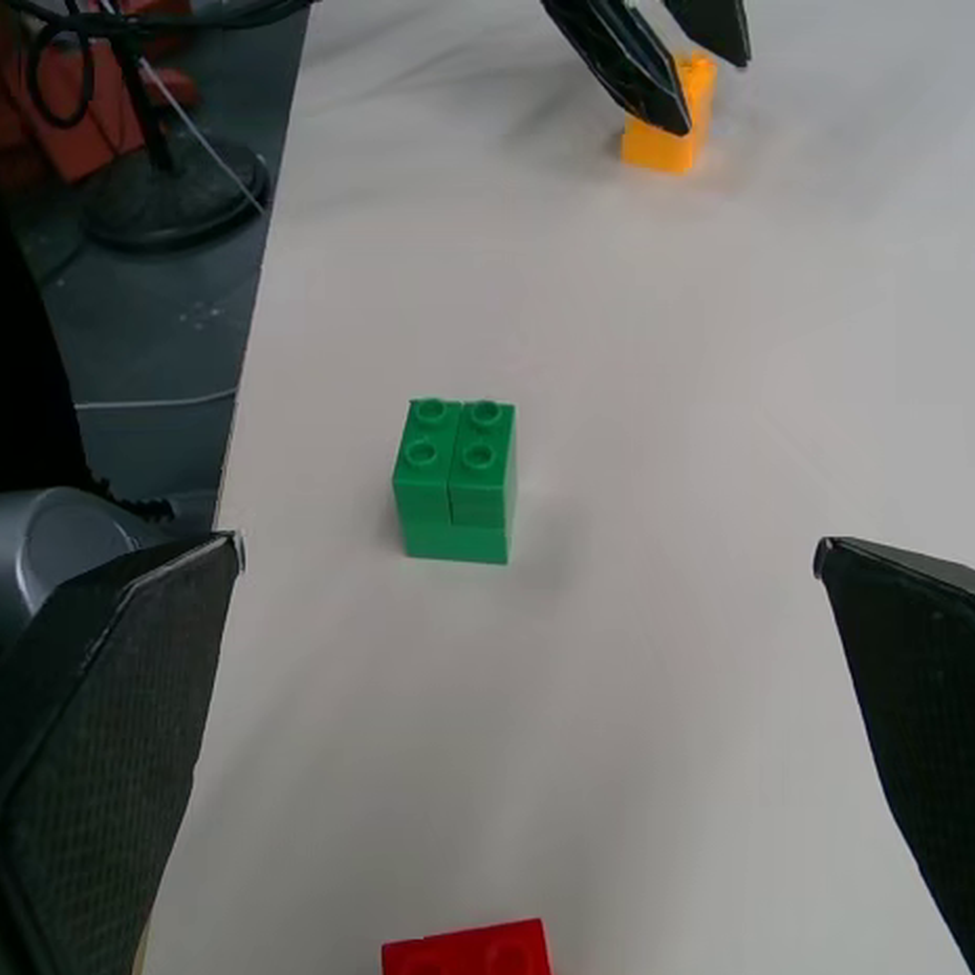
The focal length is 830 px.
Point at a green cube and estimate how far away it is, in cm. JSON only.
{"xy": [456, 483], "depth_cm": 20.9}
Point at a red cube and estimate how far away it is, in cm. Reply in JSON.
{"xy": [472, 967], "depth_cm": 13.7}
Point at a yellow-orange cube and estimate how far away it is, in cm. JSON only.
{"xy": [659, 145], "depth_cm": 34.1}
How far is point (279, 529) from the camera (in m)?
0.251
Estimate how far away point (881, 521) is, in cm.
23.7
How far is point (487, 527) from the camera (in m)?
0.220
